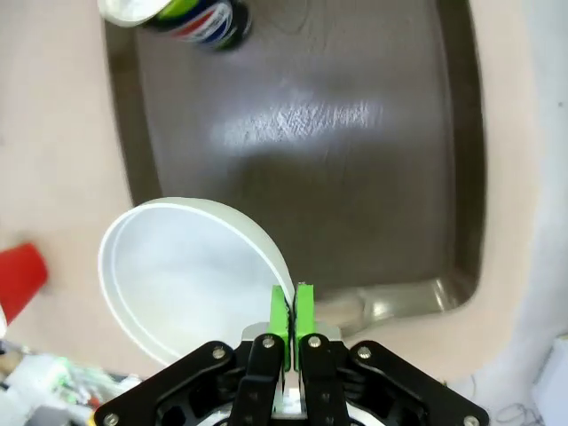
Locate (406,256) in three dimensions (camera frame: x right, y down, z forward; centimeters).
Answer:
(10.2, 3.1, 26.4)

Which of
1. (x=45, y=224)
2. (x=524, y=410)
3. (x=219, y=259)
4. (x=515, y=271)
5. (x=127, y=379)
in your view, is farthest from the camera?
(x=524, y=410)

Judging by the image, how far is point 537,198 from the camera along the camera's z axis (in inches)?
8.97

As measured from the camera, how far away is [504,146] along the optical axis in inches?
8.64

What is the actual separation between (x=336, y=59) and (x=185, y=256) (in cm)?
17.3

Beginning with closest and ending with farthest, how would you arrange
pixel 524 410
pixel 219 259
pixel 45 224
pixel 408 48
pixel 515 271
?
1. pixel 219 259
2. pixel 408 48
3. pixel 515 271
4. pixel 45 224
5. pixel 524 410

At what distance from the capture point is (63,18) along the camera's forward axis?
0.227 metres

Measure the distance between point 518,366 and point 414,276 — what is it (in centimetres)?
181.7

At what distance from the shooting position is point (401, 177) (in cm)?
24.2

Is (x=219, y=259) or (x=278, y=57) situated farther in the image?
(x=278, y=57)

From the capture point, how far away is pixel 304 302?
128 millimetres

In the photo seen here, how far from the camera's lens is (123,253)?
0.533ft

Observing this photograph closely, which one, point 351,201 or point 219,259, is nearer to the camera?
point 219,259

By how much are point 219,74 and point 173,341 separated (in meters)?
0.198

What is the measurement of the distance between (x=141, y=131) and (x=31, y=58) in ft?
0.641

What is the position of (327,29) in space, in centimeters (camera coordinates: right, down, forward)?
(2.9, -14.2, 21.1)

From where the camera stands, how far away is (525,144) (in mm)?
215

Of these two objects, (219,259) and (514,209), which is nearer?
(219,259)

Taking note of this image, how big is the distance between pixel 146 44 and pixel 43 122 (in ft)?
0.519

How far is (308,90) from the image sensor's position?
0.229 metres

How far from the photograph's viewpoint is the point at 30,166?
0.959ft

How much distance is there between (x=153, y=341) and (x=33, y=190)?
0.278 meters

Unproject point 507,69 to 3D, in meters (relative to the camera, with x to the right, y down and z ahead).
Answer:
(0.176, -0.121, 0.197)
